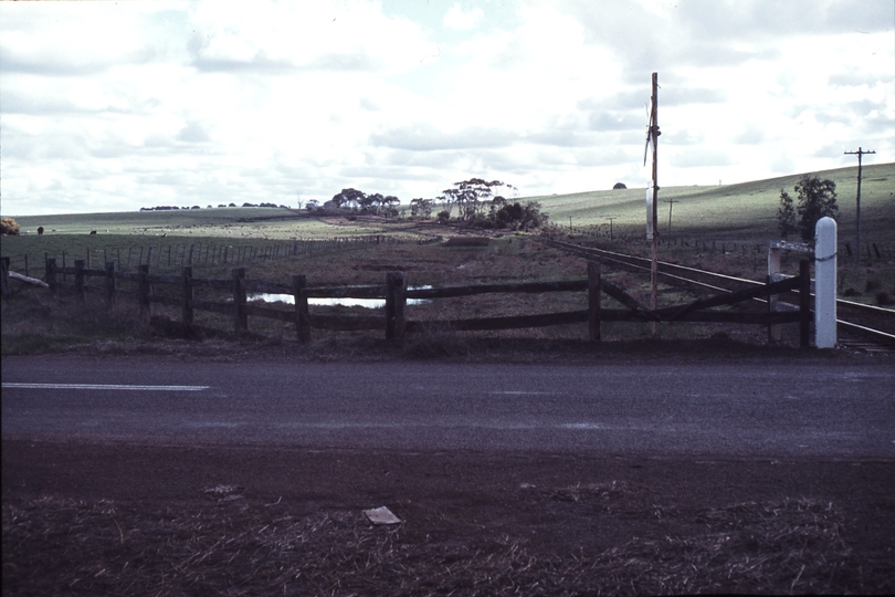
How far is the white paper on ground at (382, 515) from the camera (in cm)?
517.2
